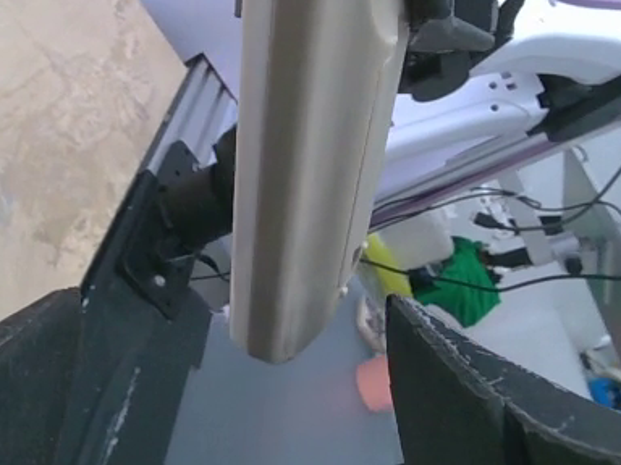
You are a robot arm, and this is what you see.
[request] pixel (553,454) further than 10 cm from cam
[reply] No
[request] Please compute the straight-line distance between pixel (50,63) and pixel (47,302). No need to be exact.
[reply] The direct distance between pixel (50,63) and pixel (47,302) works out to 43 cm.
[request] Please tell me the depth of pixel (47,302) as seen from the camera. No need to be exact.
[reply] From the viewpoint of this photo, pixel (47,302) is 13 cm away.
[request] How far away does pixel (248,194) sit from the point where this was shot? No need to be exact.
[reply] Pixel (248,194) appears at a camera distance of 11 cm.
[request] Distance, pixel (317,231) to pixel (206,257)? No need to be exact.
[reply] Measured in 3D, the distance from pixel (317,231) to pixel (206,257) is 48 cm.
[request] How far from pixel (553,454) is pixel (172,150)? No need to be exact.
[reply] From pixel (172,150) to pixel (553,454) it is 57 cm.
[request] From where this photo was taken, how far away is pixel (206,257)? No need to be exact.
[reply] The distance from the camera to pixel (206,257) is 59 cm.
